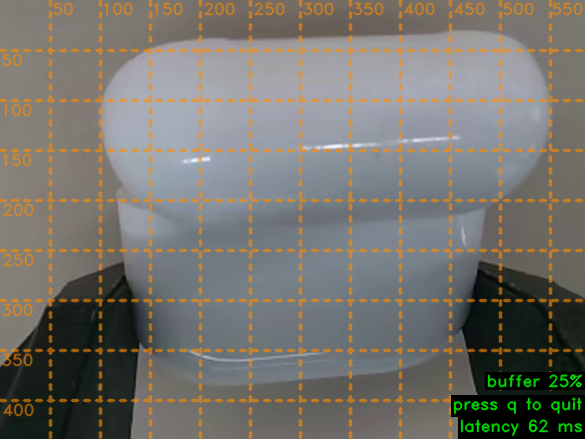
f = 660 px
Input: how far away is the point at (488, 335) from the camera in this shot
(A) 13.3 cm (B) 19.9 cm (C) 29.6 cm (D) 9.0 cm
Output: (D)
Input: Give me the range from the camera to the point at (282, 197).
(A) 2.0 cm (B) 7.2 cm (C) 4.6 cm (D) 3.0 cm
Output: (B)
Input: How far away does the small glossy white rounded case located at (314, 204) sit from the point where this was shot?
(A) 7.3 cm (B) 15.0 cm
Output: (A)
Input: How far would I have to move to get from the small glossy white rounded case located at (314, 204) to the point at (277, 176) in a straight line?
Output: 0.5 cm
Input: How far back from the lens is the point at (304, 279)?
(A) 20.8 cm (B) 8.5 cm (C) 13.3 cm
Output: (B)
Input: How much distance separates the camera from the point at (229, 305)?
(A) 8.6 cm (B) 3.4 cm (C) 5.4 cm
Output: (A)
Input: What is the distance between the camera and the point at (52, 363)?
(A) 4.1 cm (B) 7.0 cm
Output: (B)
